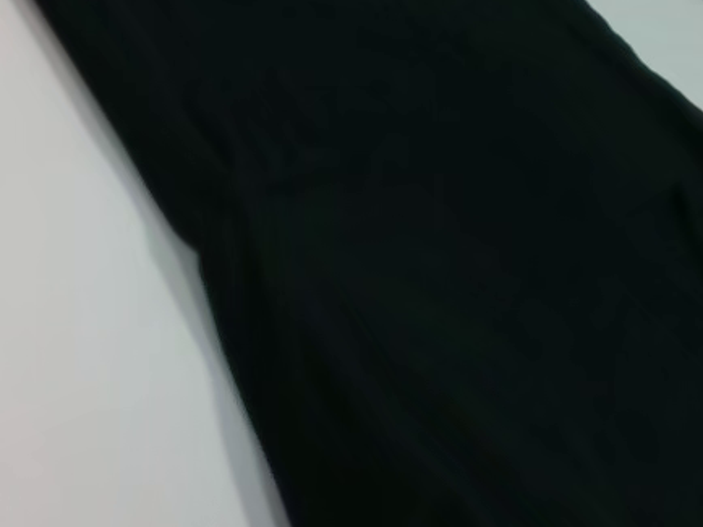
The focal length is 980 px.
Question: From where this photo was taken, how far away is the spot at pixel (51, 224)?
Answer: 26.3 cm

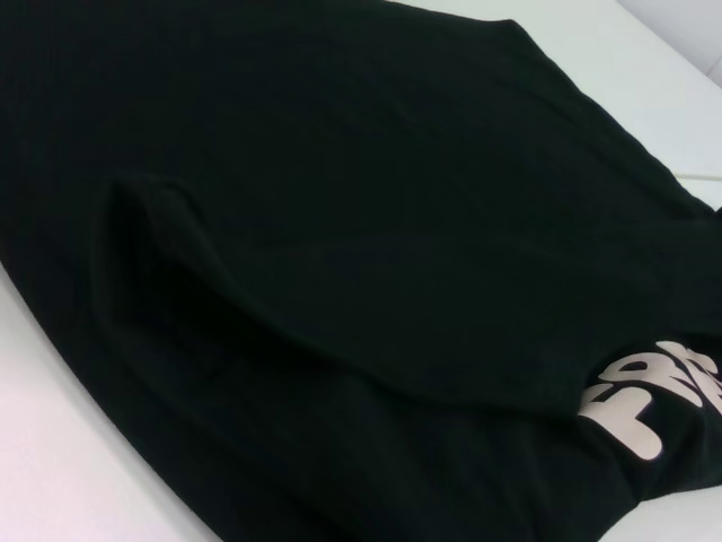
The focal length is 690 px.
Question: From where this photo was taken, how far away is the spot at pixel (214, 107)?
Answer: 34.9 cm

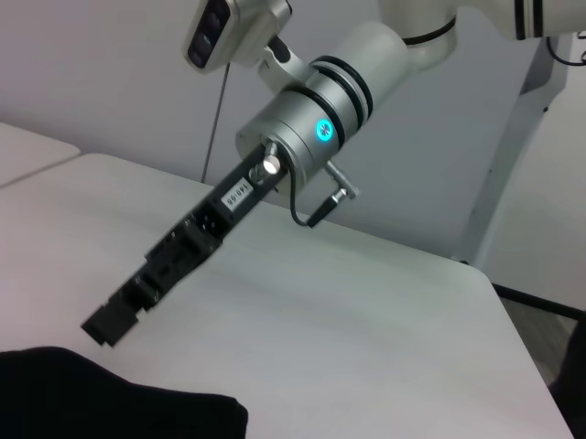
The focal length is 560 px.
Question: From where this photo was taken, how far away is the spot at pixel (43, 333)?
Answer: 39.6 cm

